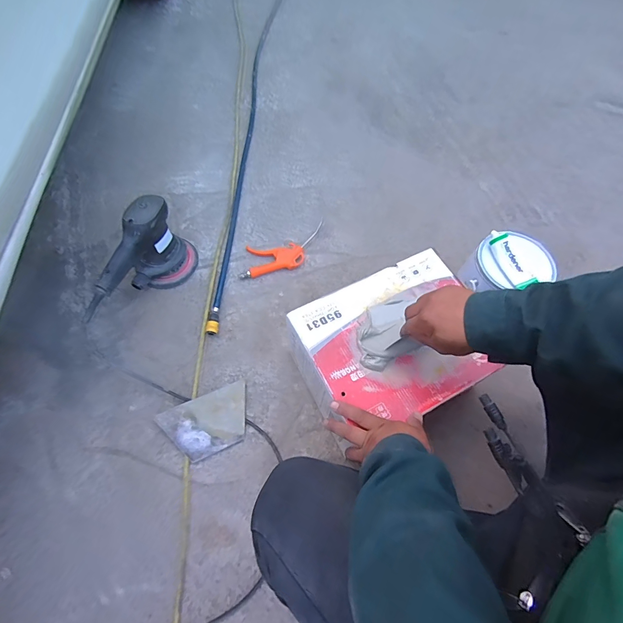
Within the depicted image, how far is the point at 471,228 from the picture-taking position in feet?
3.092

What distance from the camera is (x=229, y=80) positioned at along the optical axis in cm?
119.8

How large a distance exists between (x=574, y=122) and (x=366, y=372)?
118.0cm

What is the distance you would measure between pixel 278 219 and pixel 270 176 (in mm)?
155

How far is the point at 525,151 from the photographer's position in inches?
42.89

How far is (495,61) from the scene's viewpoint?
1265 millimetres

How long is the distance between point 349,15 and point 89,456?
169.5cm

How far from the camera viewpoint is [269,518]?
0.464 m

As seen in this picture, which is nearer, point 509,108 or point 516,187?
point 516,187

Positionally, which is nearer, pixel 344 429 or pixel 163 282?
pixel 344 429

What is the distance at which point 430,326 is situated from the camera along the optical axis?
0.462m

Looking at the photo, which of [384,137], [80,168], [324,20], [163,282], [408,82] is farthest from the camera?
[324,20]

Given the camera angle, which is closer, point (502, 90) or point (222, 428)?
point (222, 428)

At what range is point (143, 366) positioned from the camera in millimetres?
724

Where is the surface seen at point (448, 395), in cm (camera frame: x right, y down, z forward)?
(21.3, 13.2, 55.9)

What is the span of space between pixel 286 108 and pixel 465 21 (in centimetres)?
92.0

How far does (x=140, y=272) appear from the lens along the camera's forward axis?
0.778m

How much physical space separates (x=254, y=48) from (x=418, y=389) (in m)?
1.385

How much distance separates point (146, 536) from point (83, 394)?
0.295 metres

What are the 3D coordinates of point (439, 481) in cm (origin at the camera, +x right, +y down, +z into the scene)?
(12.7, 16.9, 35.7)

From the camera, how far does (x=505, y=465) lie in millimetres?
298

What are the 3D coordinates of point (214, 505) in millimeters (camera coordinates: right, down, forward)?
(-173, 345, 637)

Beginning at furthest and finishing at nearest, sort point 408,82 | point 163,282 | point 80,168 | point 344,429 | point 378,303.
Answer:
1. point 408,82
2. point 80,168
3. point 163,282
4. point 378,303
5. point 344,429
